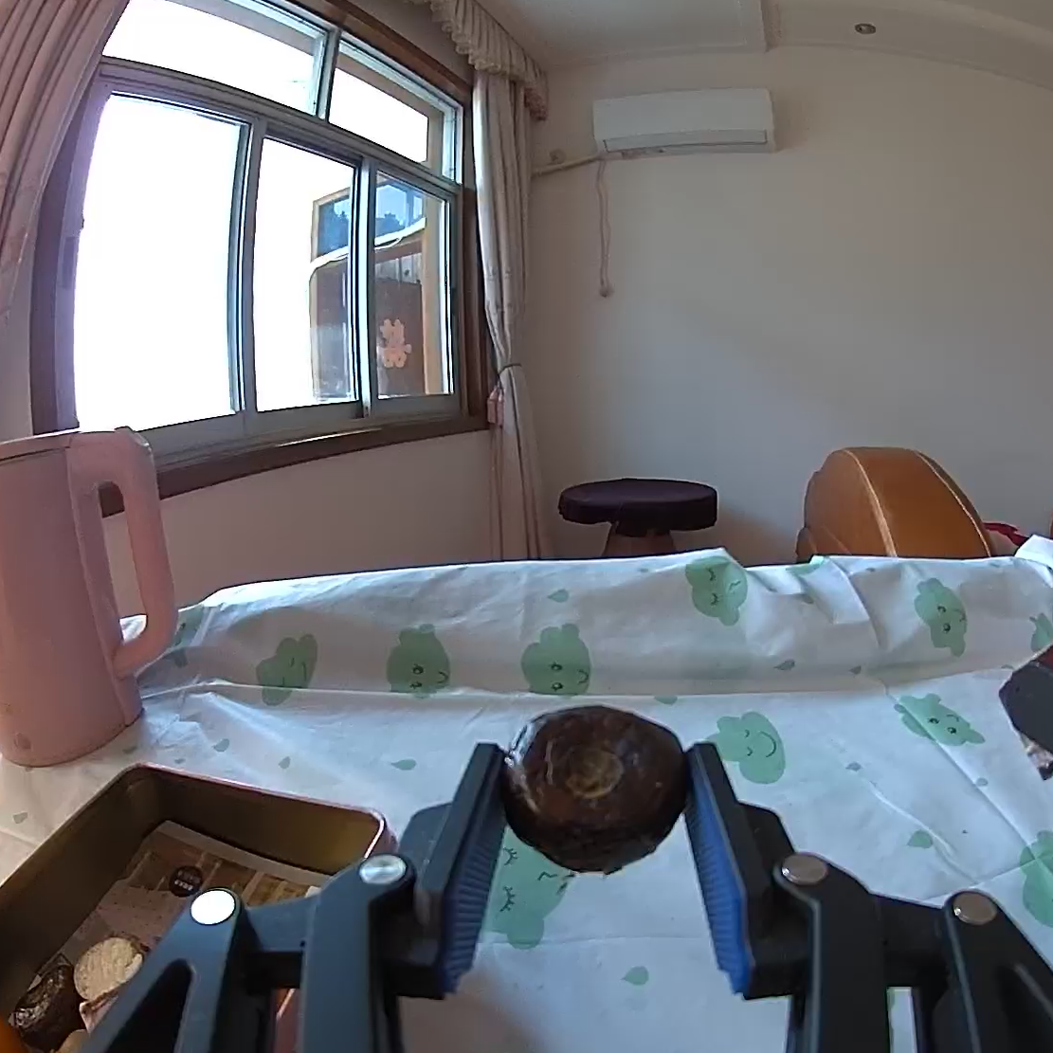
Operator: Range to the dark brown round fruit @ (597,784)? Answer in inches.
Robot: Around 4.1 in
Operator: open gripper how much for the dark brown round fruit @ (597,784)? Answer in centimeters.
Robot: Around 3.4 cm
